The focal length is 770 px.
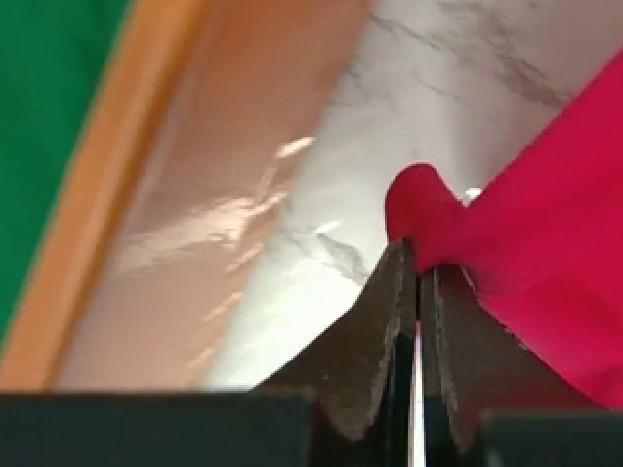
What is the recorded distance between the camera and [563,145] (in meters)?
0.176

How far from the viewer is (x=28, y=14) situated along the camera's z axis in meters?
0.246

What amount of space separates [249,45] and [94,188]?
46 millimetres

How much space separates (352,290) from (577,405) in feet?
0.700

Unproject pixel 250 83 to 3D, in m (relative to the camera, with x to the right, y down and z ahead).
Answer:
(-0.012, -0.032, 0.163)

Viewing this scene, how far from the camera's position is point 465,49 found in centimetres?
25.7

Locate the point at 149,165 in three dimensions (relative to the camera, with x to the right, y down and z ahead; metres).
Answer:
(-0.025, -0.011, 0.124)

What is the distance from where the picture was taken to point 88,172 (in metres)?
0.119

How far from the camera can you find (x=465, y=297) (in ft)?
0.369

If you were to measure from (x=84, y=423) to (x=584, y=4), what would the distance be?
0.242m

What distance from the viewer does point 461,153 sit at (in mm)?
265

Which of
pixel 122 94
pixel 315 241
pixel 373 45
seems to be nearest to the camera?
pixel 122 94

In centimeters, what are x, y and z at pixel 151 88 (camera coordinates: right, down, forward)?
(-2.3, -2.1, 11.4)

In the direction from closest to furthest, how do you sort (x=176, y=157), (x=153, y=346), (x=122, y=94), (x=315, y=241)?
(x=122, y=94) < (x=176, y=157) < (x=153, y=346) < (x=315, y=241)

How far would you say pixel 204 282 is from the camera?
21.5 centimetres

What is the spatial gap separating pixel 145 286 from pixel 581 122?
106 mm

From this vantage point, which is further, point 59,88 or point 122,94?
point 59,88

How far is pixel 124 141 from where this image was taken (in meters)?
0.117

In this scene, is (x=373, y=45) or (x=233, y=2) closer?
(x=233, y=2)

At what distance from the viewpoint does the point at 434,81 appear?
26.3 cm

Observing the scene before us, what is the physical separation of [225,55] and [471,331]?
0.070 metres

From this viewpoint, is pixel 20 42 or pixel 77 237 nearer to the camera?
pixel 77 237

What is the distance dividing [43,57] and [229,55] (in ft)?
0.403
